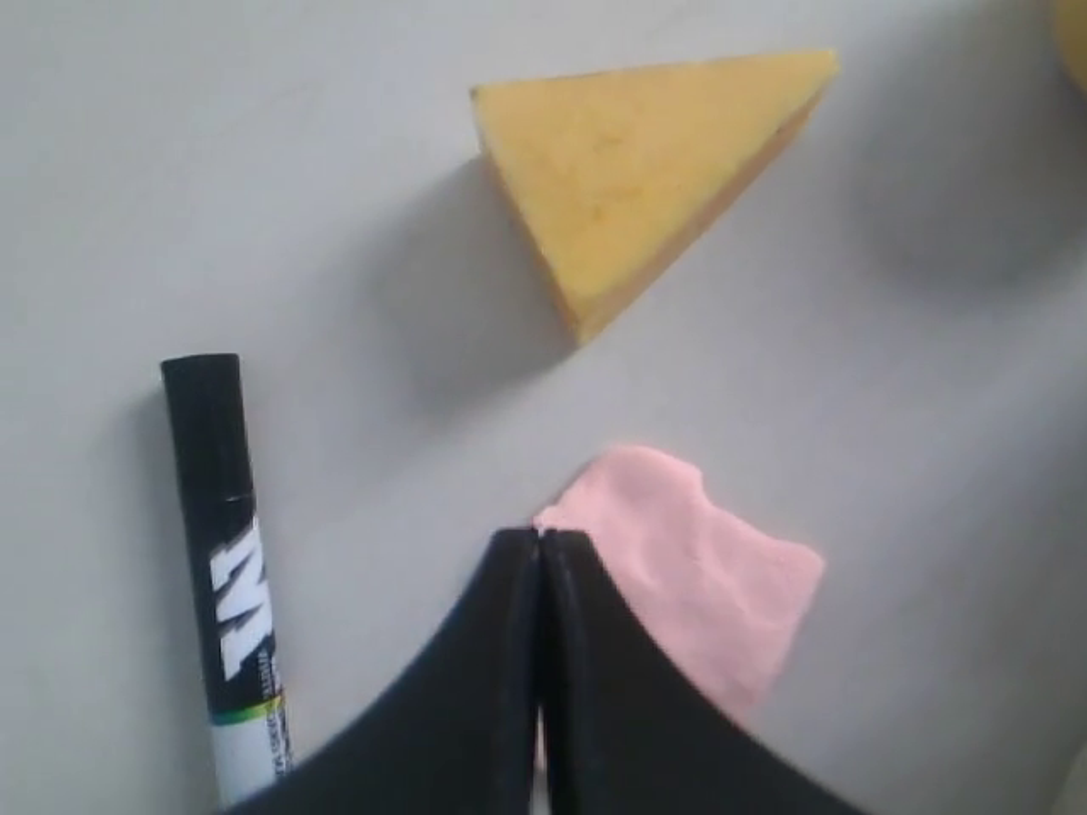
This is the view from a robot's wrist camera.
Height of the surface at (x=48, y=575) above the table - 0.0 cm
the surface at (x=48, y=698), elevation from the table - 0.0 cm
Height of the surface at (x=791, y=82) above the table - 3.4 cm
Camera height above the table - 18.6 cm
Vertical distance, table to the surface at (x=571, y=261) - 3.5 cm
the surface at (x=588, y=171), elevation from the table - 3.5 cm
